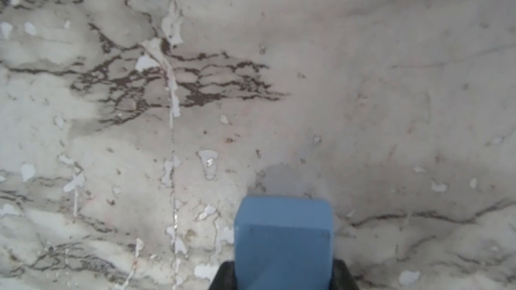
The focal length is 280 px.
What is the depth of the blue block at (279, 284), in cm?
8.3
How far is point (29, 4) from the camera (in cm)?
9.0
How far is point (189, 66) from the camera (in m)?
0.088
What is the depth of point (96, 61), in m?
0.091
